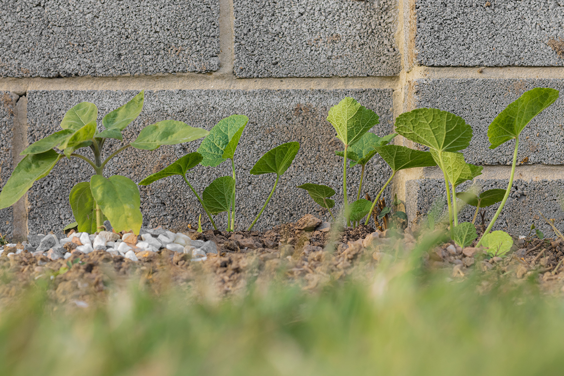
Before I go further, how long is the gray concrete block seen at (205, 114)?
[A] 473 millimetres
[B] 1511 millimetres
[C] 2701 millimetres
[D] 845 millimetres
[A]
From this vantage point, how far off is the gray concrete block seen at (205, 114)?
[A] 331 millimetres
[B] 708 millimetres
[B]
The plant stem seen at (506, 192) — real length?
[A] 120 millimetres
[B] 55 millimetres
[A]
